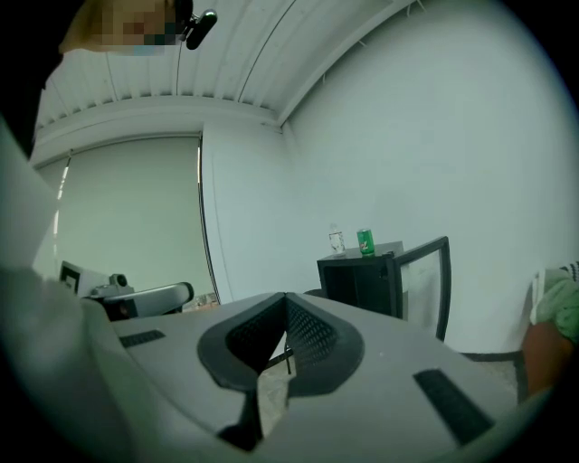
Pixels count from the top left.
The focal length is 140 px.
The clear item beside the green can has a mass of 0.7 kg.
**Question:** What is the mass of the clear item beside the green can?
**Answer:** The clear item beside the green can has a mass of 0.7 kg.

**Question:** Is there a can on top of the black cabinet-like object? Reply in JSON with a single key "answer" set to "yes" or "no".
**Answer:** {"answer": "yes"}

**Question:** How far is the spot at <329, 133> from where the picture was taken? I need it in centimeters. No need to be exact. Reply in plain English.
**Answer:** It's roughly 117 centimetres from the lens.

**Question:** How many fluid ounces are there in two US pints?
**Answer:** There are 32 US fluid ounces in two US pints.

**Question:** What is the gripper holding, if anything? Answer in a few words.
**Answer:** Nothing that can be seen

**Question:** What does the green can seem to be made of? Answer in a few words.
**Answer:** Metal, probably aluminium

